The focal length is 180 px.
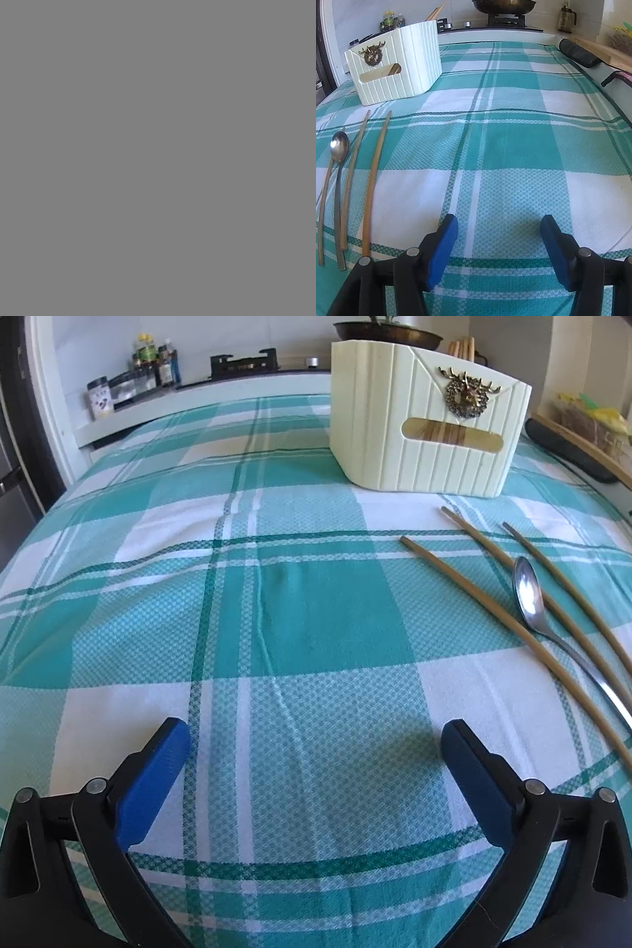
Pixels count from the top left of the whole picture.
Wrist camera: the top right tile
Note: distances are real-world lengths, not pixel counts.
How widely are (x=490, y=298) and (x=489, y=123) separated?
17.2 cm

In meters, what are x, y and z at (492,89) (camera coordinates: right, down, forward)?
(0.028, -0.109, 0.263)

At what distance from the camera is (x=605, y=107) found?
8.05 inches

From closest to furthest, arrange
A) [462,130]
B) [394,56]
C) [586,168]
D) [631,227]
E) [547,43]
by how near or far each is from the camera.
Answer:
[631,227] < [586,168] < [462,130] < [394,56] < [547,43]

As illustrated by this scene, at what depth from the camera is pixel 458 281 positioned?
0.305 ft

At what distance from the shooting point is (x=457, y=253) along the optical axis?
4.19 inches

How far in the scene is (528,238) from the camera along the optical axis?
107mm

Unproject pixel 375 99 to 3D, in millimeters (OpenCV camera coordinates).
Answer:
(-189, -113, 283)

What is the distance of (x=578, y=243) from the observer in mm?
97

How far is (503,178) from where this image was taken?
0.477 feet

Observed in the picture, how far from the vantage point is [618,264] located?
0.049 metres

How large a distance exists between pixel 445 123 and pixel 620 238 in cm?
21.7

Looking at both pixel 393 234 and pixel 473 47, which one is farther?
pixel 473 47

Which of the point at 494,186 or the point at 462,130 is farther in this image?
the point at 462,130

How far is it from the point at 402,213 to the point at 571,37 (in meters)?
0.579

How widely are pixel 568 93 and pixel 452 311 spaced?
0.312 m

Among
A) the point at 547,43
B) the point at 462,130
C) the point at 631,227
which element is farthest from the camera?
the point at 547,43

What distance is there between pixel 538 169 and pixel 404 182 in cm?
12.2

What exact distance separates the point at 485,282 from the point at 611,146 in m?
0.189

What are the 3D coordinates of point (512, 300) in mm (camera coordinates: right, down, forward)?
(21, 87, 80)

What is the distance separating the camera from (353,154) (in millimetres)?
187

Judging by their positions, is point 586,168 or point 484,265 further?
point 586,168

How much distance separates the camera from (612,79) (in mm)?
193
